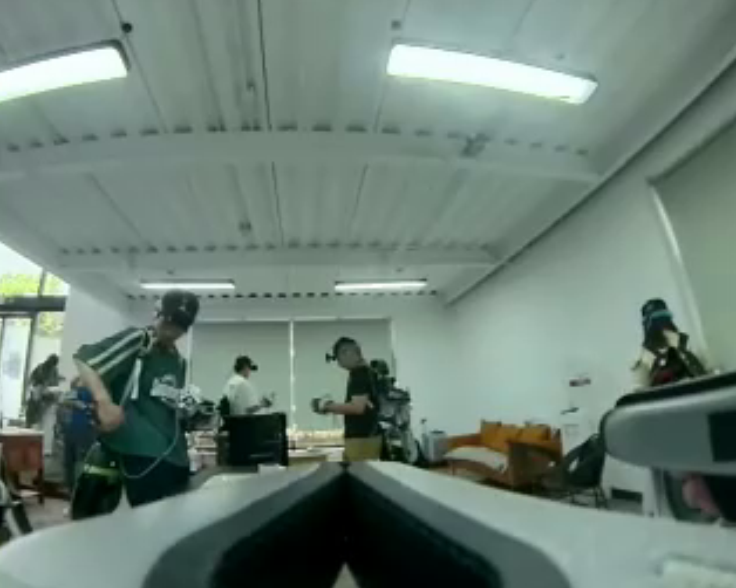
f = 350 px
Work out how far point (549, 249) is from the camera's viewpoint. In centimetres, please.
343

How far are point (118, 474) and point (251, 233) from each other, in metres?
2.67

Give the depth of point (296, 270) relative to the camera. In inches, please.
174

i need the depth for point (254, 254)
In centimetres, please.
381

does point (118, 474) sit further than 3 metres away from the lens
no

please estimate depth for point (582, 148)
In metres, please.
2.53

